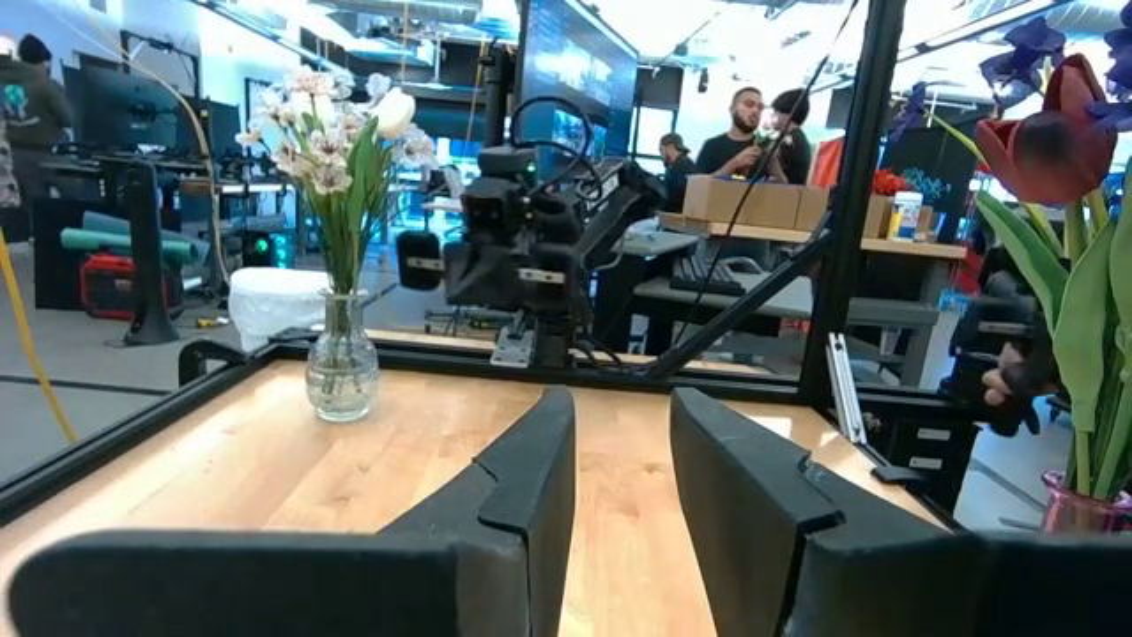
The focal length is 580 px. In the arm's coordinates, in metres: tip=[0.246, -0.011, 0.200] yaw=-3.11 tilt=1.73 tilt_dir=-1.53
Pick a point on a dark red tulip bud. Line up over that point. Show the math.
Dark red tulip bud: at (1062, 149)
Going straight down, the gripper lands: below the image
Offset right in the image ≈ 0.168 m
Offset up in the image ≈ 0.119 m
Image right, in the arm's axes = (cos(yaw), sin(yaw)) = (cos(-3.11), sin(-3.11)) = (-1.000, -0.032)
Image up, in the arm's axes = (-sin(yaw), cos(yaw)) = (0.032, -1.000)
Move = offset right · image right + offset up · image up = 0.168 · (-1.000, -0.032) + 0.119 · (0.032, -1.000) = (-0.164, -0.124) m
New position = tip + move = (0.246, -0.011) + (-0.164, -0.124) = (0.082, -0.135) m
Distance to move = √((-0.164)² + (-0.124)²) = 0.206 m
Lined up before the move (within 0.02 m)? 0.206 ≥ 0.02, so no
